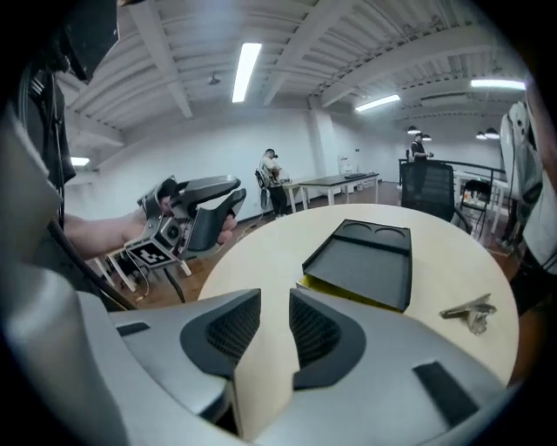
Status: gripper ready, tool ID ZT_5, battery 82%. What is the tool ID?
ZT_5

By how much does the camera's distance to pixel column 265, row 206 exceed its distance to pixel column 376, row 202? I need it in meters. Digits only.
0.84

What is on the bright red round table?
The round table is cream, not red.

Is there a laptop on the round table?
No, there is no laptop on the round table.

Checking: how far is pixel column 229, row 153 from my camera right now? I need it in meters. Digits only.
2.55

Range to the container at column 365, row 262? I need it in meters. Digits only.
0.24

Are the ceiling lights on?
Yes, they're lit.

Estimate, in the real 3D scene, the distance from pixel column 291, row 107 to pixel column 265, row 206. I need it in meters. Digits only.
2.62

